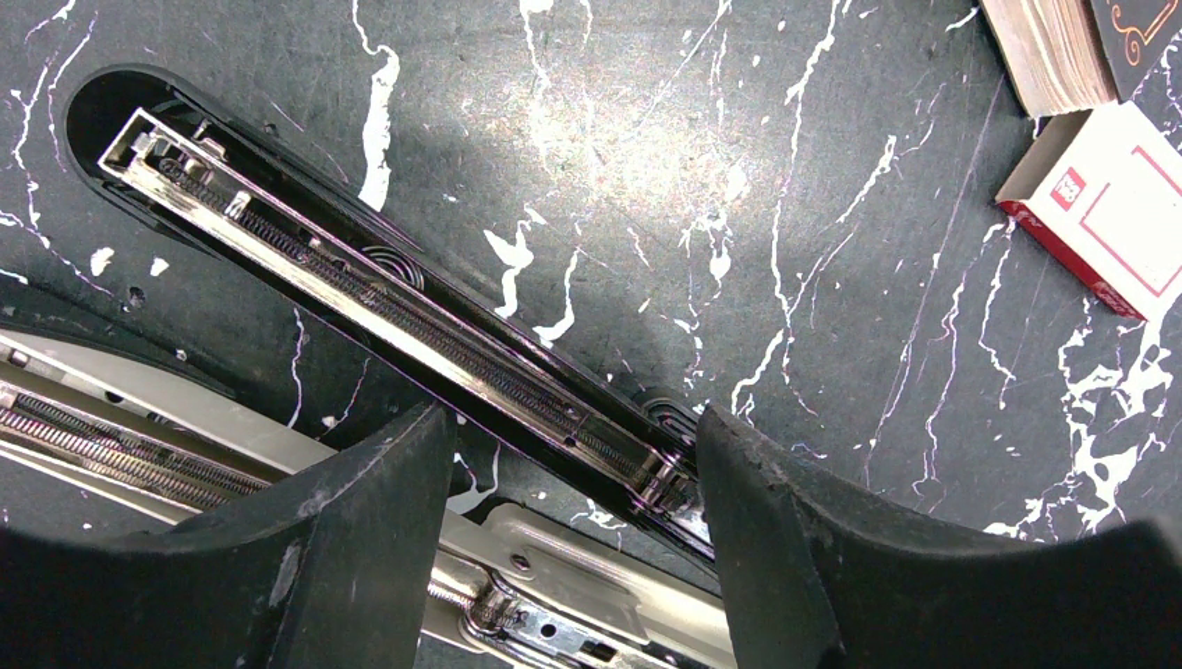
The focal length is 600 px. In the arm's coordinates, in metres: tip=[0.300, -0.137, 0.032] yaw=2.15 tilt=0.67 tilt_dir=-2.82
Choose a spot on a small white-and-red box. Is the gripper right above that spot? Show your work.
Small white-and-red box: at (1089, 194)
Going straight down, the gripper lands at: (566, 404)
Offset right in the image ≈ 0.151 m
Offset up in the image ≈ 0.054 m
Image right, in the arm's axes = (cos(yaw), sin(yaw)) = (cos(2.15), sin(2.15)) = (-0.547, 0.837)
Image up, in the arm's axes = (-sin(yaw), cos(yaw)) = (-0.837, -0.547)
Move = offset right · image right + offset up · image up = 0.151 · (-0.547, 0.837) + 0.054 · (-0.837, -0.547) = (-0.128, 0.097) m
Target = tip + move = (0.300, -0.137) + (-0.128, 0.097) = (0.172, -0.040) m
Distance to move = √((-0.128)² + 0.097²) = 0.161 m
Lined up (within 0.02 m)? 0.161 ≥ 0.02, so no
